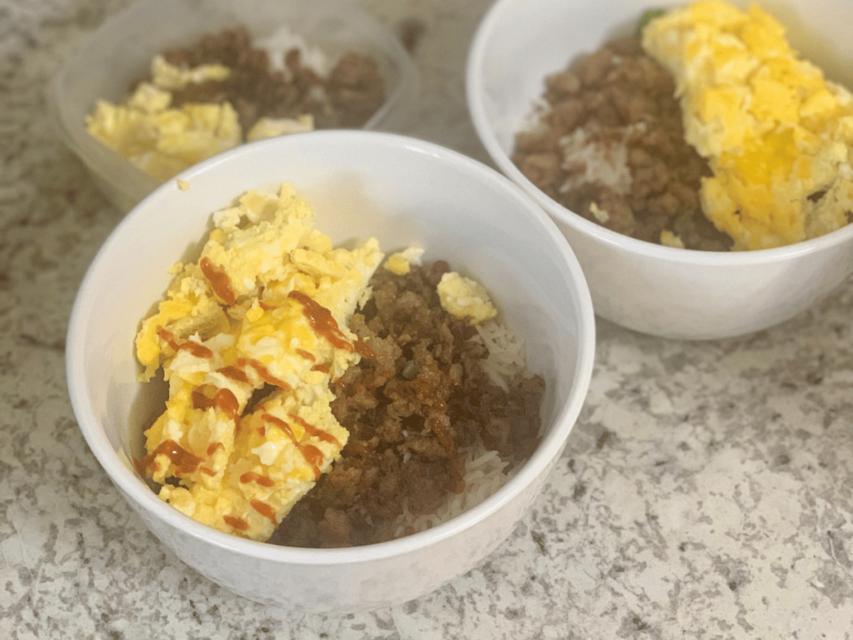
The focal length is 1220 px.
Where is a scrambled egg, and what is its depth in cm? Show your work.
Position in the image: (253, 363)
Edge pixels: (215, 527), (291, 189)
Size in the image = sqrt((291 - 215)^2 + (527 - 189)^2) = 346 px
Real size: about 10.1 cm
Depth = focal length * real size / size in the image = 1220 * 10.1 / 346 = 35.6 cm
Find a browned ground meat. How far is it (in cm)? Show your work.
Position in the image: (411, 417)
Edge pixels: (339, 545), (446, 263)
Size in the image = sqrt((446 - 339)^2 + (545 - 263)^2) = 302 px
Real size: about 8.9 cm
Depth = focal length * real size / size in the image = 1220 * 8.9 / 302 = 36.0 cm
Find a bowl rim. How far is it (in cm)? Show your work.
Position in the image: (356, 552)
Edge pixels: (74, 412), (595, 330)
Size in the image = sqrt((595 - 74)^2 + (412 - 330)^2) = 527 px
Real size: about 13.9 cm
Depth = focal length * real size / size in the image = 1220 * 13.9 / 527 = 32.2 cm
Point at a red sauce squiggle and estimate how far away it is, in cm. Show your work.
Position in the image: (321, 321)
Edge pixels: (293, 290), (351, 352)
Size in the image = sqrt((351 - 293)^2 + (352 - 290)^2) = 85 px
Real size: about 2.5 cm
Depth = focal length * real size / size in the image = 1220 * 2.5 / 85 = 35.9 cm
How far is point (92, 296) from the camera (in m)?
0.339
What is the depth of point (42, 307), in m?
0.429
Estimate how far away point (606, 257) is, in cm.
37.6
